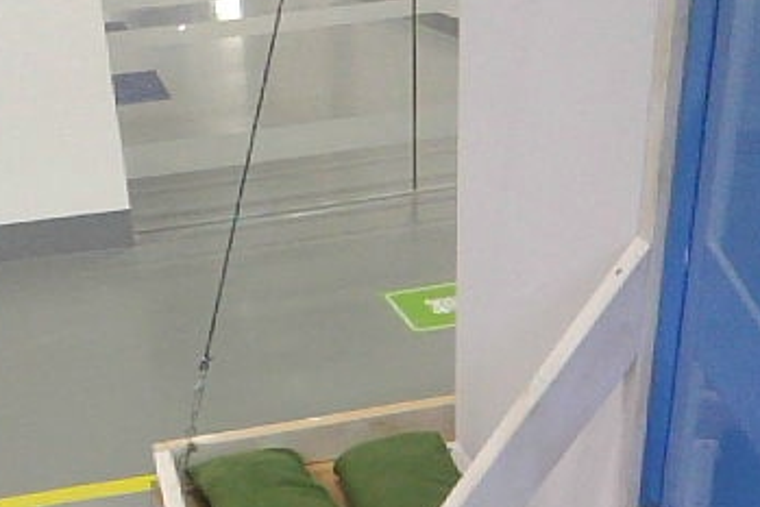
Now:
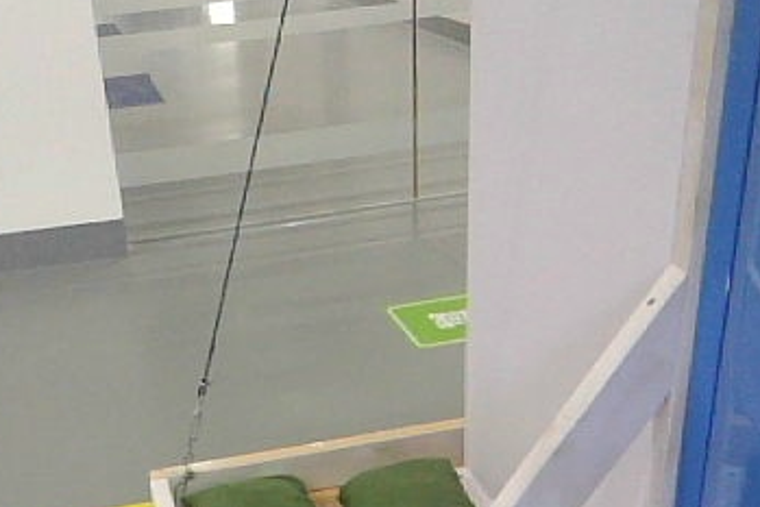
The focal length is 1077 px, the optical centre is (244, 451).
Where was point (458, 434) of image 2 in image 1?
[449, 409]
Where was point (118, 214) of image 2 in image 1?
[125, 205]
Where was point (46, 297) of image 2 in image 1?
[55, 284]
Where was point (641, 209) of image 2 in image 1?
[611, 187]
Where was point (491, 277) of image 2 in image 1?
[478, 257]
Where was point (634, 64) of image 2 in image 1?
[604, 51]
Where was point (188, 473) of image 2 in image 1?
[190, 445]
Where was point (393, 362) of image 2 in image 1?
[389, 345]
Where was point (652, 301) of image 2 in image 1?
[619, 271]
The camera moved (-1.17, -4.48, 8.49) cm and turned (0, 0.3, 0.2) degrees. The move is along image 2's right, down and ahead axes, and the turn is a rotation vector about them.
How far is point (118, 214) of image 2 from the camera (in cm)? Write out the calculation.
In image 1: (125, 205)
Lens distortion: small
Without the rotation = (125, 205) rotated by (0, -0.3, -0.2) degrees = (118, 205)
Shift in y = 205 - 214 = -9 px, too small to triangulate
Depth by eye ≈ 307.3 cm
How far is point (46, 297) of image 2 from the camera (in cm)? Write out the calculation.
In image 1: (55, 284)
Lens distortion: small
Without the rotation = (55, 284) rotated by (0, -0.3, -0.2) degrees = (49, 285)
Shift in y = 285 - 297 = -12 px
Pixels from centre = 285 - 451 = -166 px
Depth = (focal length · move down - pixels from centre · move ahead) / shift = (1077 · (-4.48) - (-166) · 8.49) / (-12) = (-4824.96 - (-1409.34)) / (-12) = -3415.62 / (-12) = 284.6 cm
